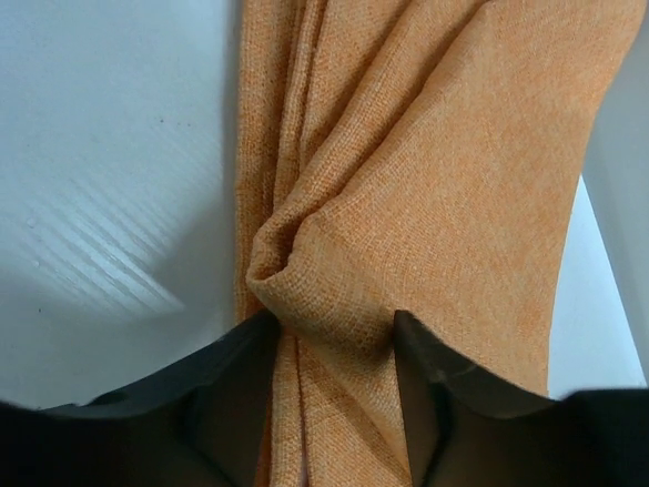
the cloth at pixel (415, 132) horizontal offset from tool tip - 3.0 cm to the right
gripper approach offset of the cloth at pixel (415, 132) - 7.7 cm
